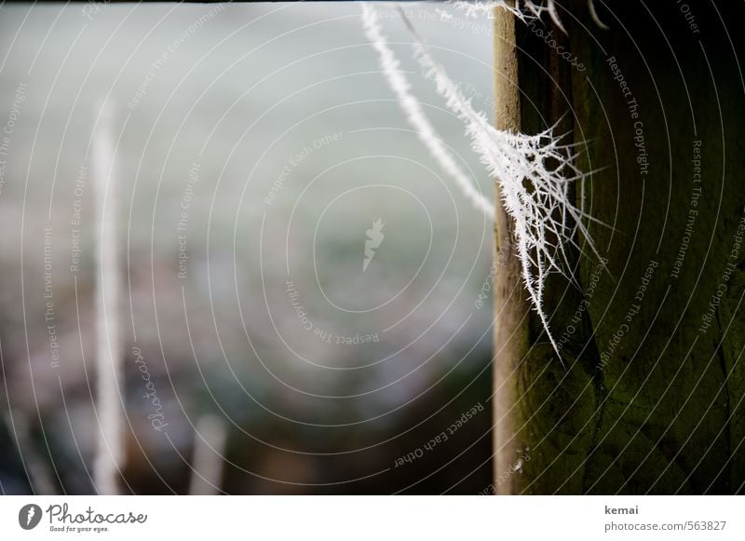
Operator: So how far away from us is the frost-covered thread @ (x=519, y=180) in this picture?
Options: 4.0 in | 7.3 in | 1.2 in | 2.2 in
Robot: 7.3 in
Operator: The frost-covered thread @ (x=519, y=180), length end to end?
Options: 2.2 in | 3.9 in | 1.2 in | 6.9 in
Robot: 3.9 in
